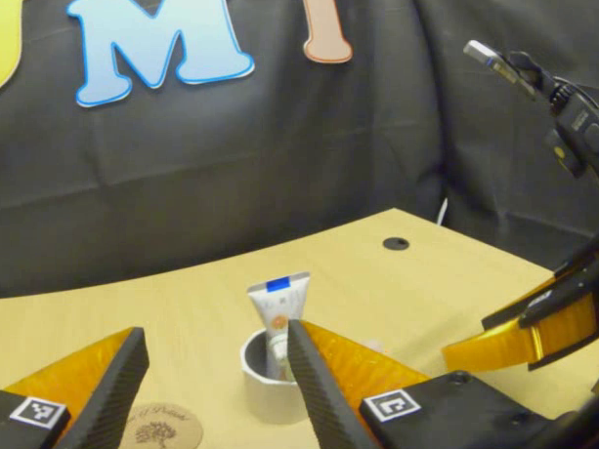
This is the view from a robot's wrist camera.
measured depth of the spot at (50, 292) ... 52.9 centimeters
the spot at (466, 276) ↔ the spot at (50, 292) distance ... 86.5 centimeters
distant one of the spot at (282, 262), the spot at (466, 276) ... the spot at (282, 262)
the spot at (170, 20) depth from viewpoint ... 47.9 centimeters
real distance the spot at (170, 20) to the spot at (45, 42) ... 28.3 centimeters
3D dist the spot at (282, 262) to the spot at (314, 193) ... 22.0 centimeters
